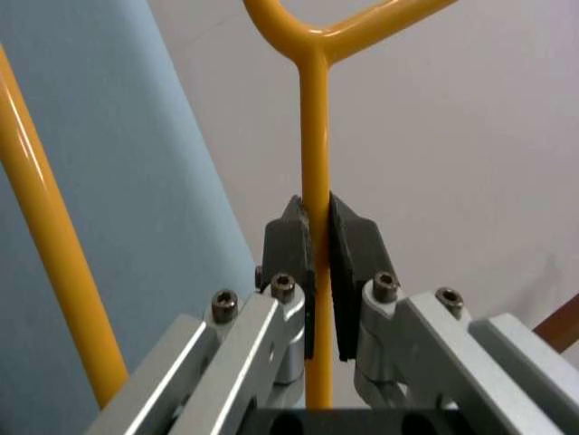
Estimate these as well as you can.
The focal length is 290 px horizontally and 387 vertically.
From the look of it, the point at 328,236 is 4.8 inches from the camera.
The range from the camera to the orange rod at 313,163 is 4.8 inches.
Between the point at 24,75 and the point at 389,237, the nearer to the camera turns out to be the point at 24,75.
From where the picture was taken, the point at 324,45 is about 4.6 inches away.
